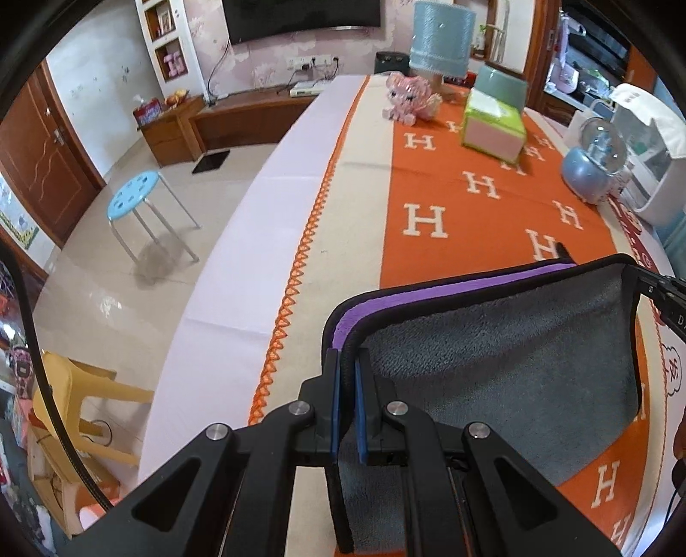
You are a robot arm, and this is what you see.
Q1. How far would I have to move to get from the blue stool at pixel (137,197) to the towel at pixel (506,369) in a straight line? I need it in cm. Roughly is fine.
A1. 124 cm

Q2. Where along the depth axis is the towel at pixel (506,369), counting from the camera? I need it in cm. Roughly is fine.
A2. 15 cm

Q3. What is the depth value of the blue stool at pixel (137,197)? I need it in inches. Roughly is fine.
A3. 32 in

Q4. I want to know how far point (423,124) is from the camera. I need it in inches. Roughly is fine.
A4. 15 in

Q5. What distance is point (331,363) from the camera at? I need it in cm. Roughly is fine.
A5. 11 cm

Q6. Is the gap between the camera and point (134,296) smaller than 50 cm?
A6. No

